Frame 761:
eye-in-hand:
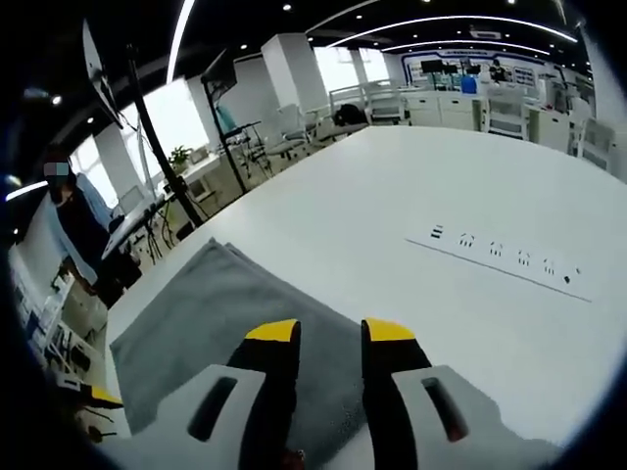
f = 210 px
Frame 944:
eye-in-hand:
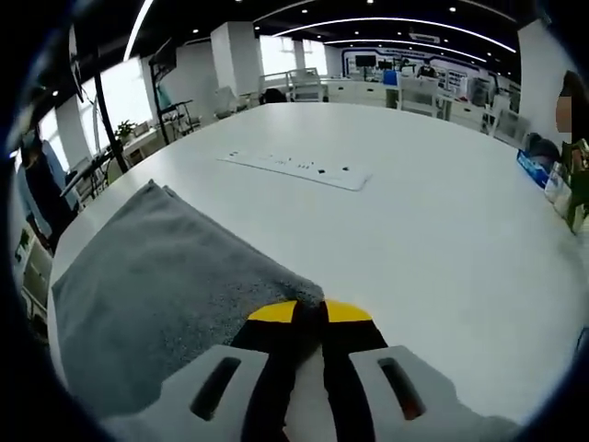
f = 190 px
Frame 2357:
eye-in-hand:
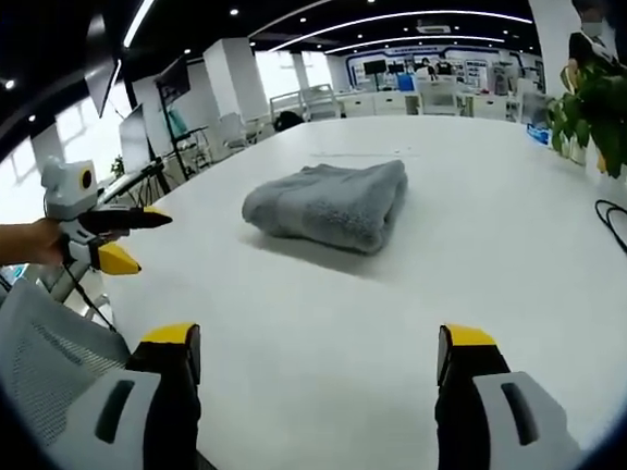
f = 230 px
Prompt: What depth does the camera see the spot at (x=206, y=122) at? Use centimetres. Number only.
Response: 422.1

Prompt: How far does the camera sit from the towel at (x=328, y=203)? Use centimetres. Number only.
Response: 24.4

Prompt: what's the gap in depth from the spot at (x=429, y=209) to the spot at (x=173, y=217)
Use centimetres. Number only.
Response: 20.2

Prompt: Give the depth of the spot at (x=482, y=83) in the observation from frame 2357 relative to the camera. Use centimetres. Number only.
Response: 211.1

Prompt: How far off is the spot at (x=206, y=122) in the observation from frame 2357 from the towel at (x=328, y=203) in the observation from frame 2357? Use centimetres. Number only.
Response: 519.3

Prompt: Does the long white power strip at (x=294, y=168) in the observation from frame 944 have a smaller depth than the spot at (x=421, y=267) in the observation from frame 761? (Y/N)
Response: N

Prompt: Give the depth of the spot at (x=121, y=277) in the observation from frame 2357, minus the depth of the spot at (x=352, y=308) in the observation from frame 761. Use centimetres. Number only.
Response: 12.0

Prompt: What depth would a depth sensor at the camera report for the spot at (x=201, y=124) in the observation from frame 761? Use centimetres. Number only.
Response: 346.3

